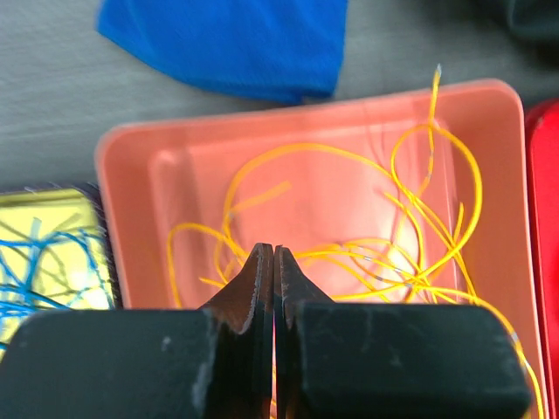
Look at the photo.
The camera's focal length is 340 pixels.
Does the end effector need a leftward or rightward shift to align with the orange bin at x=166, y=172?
Left
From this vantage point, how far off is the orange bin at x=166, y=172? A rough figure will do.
Approximately 8 inches
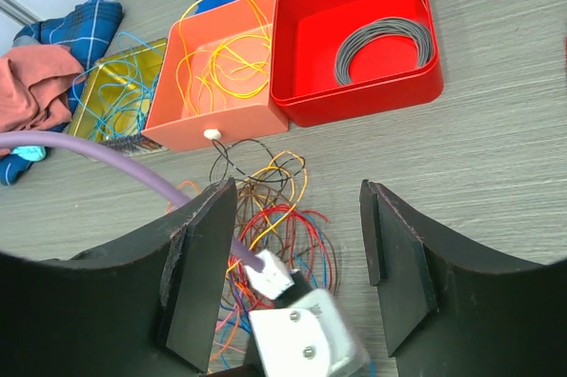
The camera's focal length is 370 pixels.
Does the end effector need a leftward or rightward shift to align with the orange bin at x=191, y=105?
Left
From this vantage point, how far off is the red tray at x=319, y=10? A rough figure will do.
Approximately 21 inches
